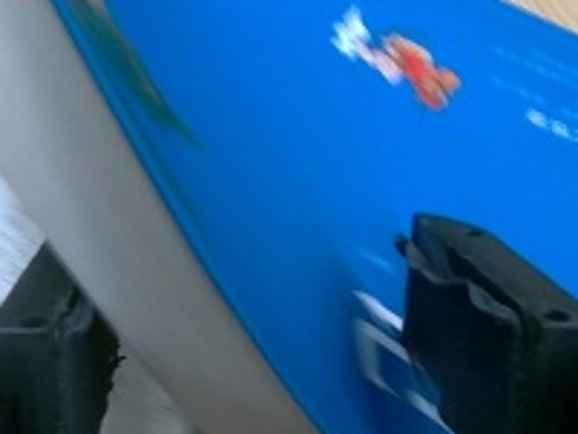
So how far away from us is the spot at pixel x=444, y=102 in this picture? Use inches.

That's 7.4 in.

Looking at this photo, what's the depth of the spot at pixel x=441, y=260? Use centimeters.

About 9.4 cm.

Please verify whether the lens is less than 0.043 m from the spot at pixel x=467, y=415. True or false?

False

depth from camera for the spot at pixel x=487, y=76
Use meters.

It's roughly 0.200 m from the lens.

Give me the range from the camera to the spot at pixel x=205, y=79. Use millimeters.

The spot at pixel x=205, y=79 sits about 155 mm away.

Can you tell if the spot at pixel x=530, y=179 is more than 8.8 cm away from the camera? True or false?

True

